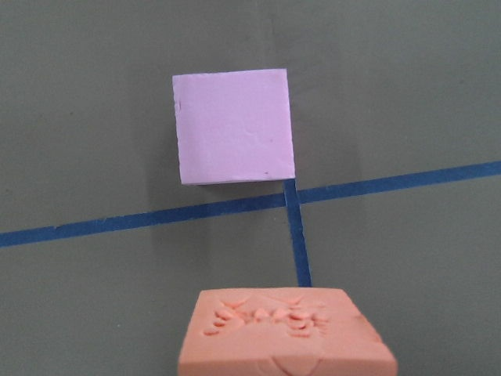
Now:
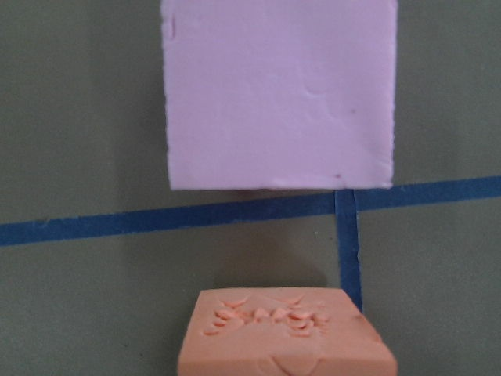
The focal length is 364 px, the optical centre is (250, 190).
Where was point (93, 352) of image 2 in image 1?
[133, 305]
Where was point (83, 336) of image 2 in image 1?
[127, 294]
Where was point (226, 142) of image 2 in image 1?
[208, 159]
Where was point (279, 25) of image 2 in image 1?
[231, 101]
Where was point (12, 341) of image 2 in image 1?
[81, 300]
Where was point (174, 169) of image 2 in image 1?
[182, 174]
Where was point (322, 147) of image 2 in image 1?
[257, 159]
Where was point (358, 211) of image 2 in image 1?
[300, 204]
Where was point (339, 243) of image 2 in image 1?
[289, 225]
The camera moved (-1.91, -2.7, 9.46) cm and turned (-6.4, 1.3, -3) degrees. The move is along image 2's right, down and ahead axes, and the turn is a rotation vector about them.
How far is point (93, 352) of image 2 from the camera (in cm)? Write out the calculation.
Match in image 1: (133, 305)
Lens distortion: small
Corrected for the turn = (133, 305) rotated by (6.4, -1.3, 3) degrees = (122, 256)
Disparity in y = 256 - 352 = -96 px
Pixels from centre = 256 - 190 = 66 px
Depth = (focal length * move down - pixels from centre * move ahead) / disparity = (364 * (-2.7) - 66 * 9.46) / (-96) = (-982.8 - 624.36) / (-96) = -1607.16 / (-96) = 16.7 cm
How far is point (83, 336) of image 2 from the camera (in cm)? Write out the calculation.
Match in image 1: (127, 294)
Lens distortion: small
Corrected for the turn = (127, 294) rotated by (6.4, -1.3, 3) degrees = (117, 245)
Disparity in y = 245 - 336 = -91 px
Pixels from centre = 245 - 190 = 55 px
Depth = (focal length * move down - pixels from centre * move ahead) / disparity = (364 * (-2.7) - 55 * 9.46) / (-91) = (-982.8 - 520.3) / (-91) = -1503.1 / (-91) = 16.5 cm
